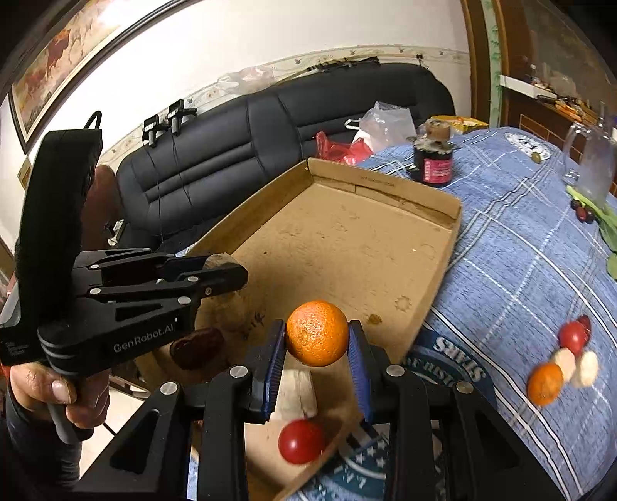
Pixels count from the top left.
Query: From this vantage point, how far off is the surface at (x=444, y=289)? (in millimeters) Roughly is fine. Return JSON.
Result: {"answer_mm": 186}
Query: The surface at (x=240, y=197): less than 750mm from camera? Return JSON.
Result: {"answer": false}
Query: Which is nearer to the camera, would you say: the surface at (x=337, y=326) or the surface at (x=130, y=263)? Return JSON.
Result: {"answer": "surface at (x=337, y=326)"}
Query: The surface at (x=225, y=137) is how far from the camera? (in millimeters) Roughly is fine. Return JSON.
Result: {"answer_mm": 881}
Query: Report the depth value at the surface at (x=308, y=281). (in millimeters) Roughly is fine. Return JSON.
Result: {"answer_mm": 212}
